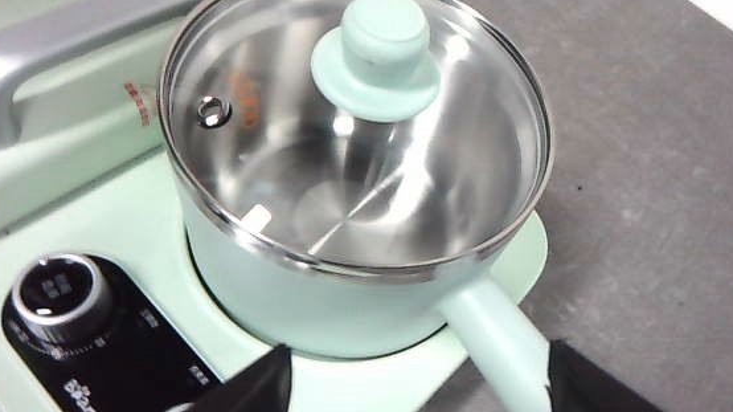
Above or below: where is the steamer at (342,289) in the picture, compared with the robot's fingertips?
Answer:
Above.
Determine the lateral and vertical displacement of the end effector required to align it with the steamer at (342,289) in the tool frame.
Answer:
Left: 2.8 cm, then down: 2.7 cm.
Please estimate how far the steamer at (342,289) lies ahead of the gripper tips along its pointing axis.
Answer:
About 8.2 cm.
